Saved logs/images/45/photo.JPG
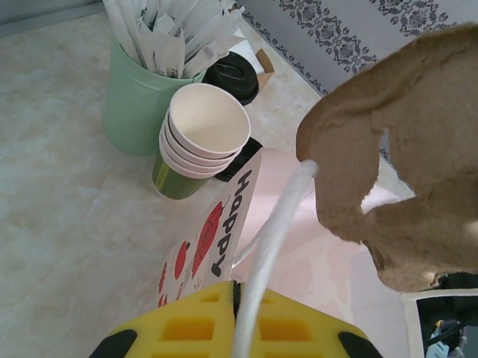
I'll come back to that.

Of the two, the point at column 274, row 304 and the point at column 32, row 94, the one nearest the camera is the point at column 274, row 304.
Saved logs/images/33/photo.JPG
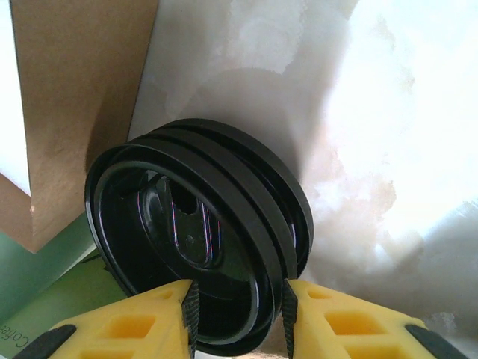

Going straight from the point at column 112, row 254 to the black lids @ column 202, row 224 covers 1.7 inches.
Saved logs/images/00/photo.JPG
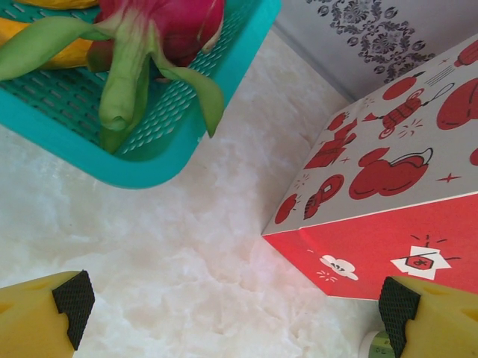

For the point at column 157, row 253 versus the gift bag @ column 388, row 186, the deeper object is the point at column 157, row 253.
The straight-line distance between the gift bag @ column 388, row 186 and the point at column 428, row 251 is 2.0 inches.
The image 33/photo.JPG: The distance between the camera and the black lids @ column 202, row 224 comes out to 4.9 inches.
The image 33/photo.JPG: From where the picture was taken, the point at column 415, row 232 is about 4.7 inches away.
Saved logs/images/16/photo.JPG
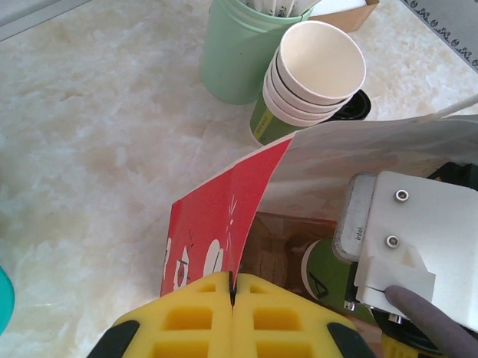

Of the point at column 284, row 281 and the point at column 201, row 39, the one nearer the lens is the point at column 284, row 281.
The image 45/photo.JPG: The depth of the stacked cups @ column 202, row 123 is 14.3 inches.
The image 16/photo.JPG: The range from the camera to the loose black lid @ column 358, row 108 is 16.6 inches.
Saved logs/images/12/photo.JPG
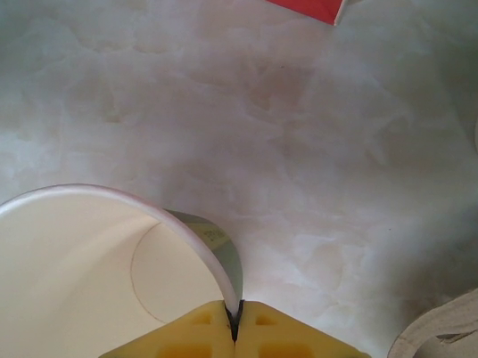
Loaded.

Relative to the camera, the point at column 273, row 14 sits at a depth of 7.9 inches.
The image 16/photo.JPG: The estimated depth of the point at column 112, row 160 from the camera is 14.4 inches.
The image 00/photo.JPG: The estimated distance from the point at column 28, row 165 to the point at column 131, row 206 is 3.1 inches.
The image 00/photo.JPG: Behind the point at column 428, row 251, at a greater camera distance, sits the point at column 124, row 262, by 1.3 inches.
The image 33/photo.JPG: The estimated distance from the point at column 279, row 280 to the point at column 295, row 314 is 0.7 inches.
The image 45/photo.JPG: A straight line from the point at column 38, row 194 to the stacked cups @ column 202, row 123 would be 8.4 inches long.
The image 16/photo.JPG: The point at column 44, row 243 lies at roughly 12.7 inches from the camera.
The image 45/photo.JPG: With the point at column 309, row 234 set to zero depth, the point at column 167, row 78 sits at 2.3 inches.
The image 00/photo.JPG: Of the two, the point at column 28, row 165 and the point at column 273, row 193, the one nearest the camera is the point at column 28, row 165.
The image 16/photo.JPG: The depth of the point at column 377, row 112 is 19.2 inches.
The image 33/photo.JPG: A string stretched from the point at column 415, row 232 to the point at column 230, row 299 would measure 3.2 inches.
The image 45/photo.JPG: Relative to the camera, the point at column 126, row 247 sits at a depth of 14.9 inches.
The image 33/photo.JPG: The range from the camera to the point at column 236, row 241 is 3.5 inches.
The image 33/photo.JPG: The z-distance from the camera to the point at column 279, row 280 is 3.8 inches.
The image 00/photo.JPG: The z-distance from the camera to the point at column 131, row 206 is 9.5 inches.
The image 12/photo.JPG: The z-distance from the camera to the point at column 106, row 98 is 8.1 inches.
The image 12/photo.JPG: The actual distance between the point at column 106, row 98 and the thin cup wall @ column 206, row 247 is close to 6.1 inches.
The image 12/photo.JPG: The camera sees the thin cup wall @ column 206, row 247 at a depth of 3.3 inches.
